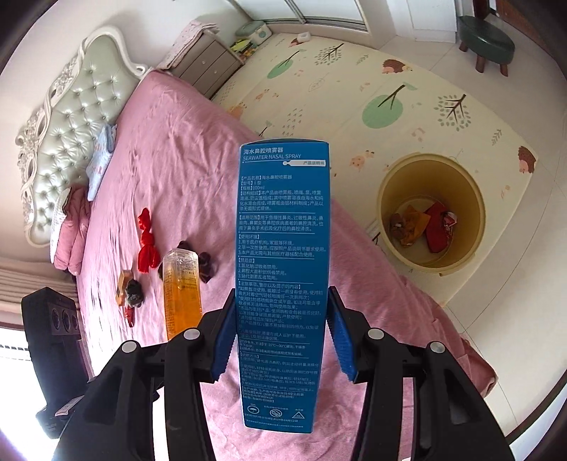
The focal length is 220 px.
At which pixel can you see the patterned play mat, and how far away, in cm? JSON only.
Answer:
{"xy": [408, 103], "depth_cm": 68.0}

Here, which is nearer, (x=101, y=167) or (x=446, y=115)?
(x=446, y=115)

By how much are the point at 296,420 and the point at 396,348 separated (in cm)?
8.3

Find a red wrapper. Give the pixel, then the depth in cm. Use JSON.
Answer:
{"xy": [130, 317], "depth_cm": 50.6}

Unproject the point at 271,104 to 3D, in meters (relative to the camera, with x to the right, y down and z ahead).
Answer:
(-0.056, -0.738, 1.036)

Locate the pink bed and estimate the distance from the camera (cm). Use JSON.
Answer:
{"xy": [170, 149], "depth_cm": 49.7}

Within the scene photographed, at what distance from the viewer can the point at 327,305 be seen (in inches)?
4.17

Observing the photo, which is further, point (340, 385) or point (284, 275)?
point (340, 385)

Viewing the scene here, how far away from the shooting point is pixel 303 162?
3.92 inches

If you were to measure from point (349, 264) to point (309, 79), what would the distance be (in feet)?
3.715

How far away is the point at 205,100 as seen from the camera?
0.547 meters

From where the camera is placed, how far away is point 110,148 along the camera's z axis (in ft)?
3.303

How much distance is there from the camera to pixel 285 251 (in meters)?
0.101

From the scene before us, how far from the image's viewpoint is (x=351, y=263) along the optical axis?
246 millimetres

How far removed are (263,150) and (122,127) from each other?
156.9cm

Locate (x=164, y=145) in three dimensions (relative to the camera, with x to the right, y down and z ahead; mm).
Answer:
(-344, -272, 528)

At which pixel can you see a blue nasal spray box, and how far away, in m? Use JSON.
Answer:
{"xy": [284, 270], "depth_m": 0.101}

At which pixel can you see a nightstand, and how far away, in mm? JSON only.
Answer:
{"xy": [206, 62], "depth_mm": 1109}

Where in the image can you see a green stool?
(487, 41)

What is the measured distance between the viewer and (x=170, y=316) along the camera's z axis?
162 mm

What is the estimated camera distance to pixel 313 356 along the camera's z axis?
9.8cm

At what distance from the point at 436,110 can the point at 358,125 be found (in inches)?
14.61

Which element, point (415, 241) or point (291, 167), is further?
point (415, 241)
